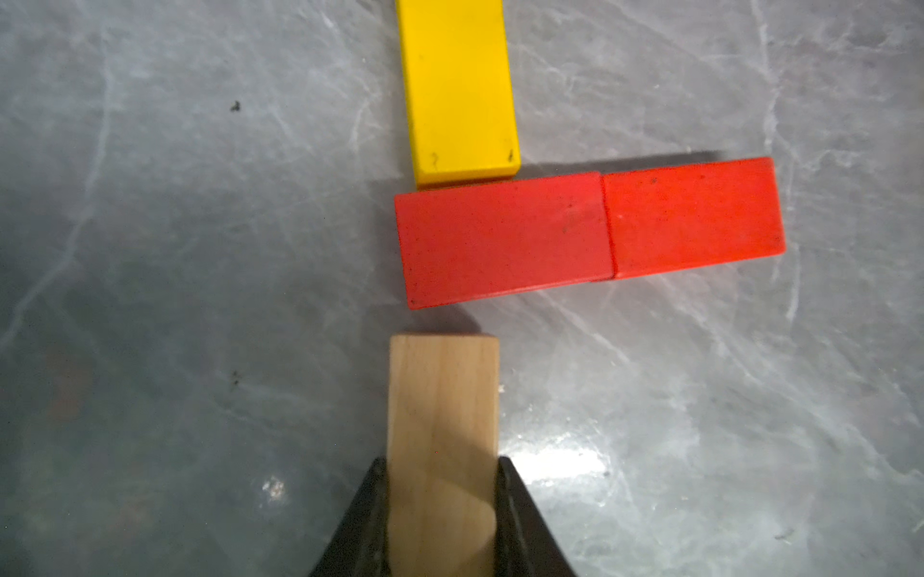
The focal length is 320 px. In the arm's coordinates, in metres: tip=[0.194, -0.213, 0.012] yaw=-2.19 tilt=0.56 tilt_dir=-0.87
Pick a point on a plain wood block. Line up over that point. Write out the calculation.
Plain wood block: pixel (442, 424)
Going straight down, the gripper lands at: (447, 472)
Error right in the image: about -0.004 m
Error up in the image: about 0.018 m
Image right, in the arm's axes = (cos(yaw), sin(yaw)) = (cos(-2.19), sin(-2.19)) = (-0.580, -0.814)
Image up, in the arm's axes = (-sin(yaw), cos(yaw)) = (0.814, -0.580)
Move = error right * image right + error up * image up = -0.004 * (-0.580, -0.814) + 0.018 * (0.814, -0.580) = (0.017, -0.007) m
New position = tip + move = (0.194, -0.213) + (0.017, -0.007) = (0.211, -0.220) m
Distance to move = sqrt(0.017^2 + (-0.007)^2) = 0.018 m
Lined up to begin with (within 0.02 m)? 0.018 < 0.02, so yes
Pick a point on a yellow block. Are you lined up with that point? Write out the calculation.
Yellow block: pixel (457, 85)
Going straight down, the gripper lands at: (447, 472)
Error right in the image: about 0.002 m
Error up in the image: about 0.103 m
Image right, in the arm's axes = (cos(yaw), sin(yaw)) = (cos(-2.19), sin(-2.19)) = (-0.580, -0.814)
Image up, in the arm's axes = (-sin(yaw), cos(yaw)) = (0.814, -0.580)
Move = error right * image right + error up * image up = 0.002 * (-0.580, -0.814) + 0.103 * (0.814, -0.580) = (0.083, -0.061) m
New position = tip + move = (0.194, -0.213) + (0.083, -0.061) = (0.277, -0.274) m
Distance to move = sqrt(0.083^2 + (-0.061)^2) = 0.103 m
Lined up (within 0.02 m)? 0.103 >= 0.02, so no
